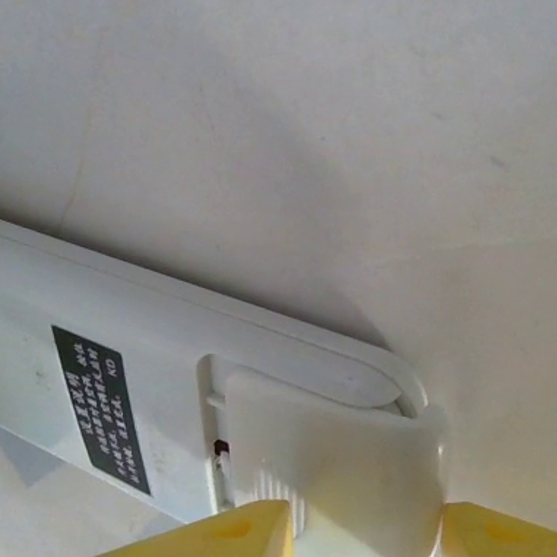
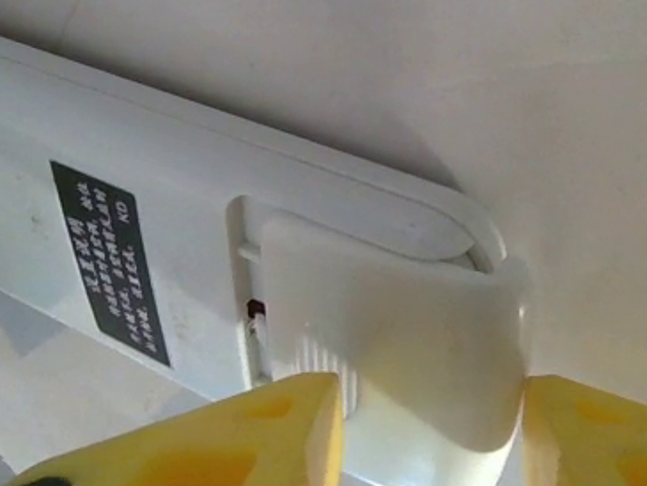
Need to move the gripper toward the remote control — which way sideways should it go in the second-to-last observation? left
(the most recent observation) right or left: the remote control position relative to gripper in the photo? left
